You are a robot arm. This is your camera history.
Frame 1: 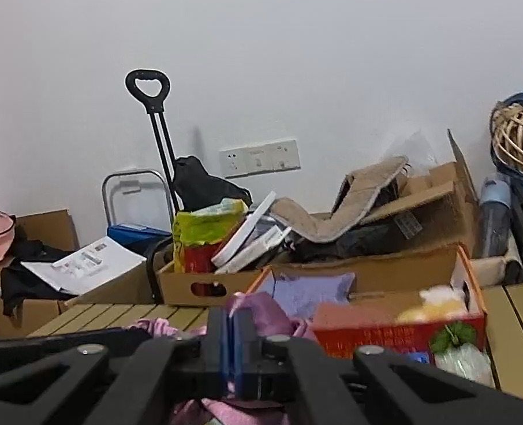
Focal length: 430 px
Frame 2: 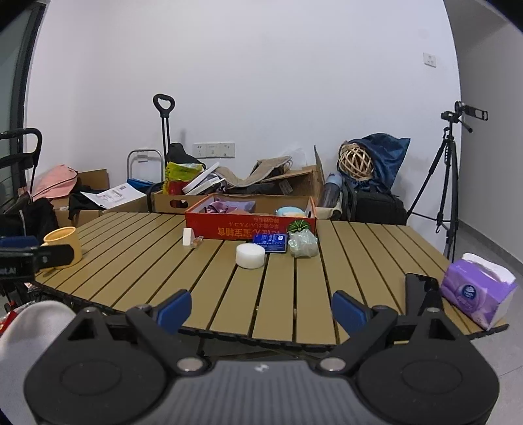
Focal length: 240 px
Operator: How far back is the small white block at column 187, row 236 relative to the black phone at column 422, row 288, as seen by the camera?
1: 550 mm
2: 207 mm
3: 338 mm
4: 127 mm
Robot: 2
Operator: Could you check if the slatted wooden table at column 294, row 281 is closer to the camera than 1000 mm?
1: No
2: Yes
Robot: 2
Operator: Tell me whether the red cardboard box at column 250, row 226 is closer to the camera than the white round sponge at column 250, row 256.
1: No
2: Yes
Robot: 1
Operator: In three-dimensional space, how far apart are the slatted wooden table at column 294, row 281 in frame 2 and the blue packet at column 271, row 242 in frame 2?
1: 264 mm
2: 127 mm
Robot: 2
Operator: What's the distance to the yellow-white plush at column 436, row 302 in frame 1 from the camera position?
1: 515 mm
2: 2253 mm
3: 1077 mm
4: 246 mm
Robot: 1
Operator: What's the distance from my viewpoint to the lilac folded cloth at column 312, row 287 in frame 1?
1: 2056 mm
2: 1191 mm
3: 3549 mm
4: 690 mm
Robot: 4
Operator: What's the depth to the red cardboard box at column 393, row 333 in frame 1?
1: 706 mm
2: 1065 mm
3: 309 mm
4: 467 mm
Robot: 4
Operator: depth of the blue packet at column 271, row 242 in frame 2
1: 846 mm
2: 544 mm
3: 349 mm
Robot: 2
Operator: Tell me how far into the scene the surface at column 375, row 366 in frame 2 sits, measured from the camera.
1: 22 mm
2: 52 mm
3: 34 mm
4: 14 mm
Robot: 2
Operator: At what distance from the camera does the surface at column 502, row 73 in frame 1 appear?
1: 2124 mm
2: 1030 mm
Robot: 2
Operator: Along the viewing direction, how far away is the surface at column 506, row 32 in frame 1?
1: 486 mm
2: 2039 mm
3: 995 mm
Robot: 3
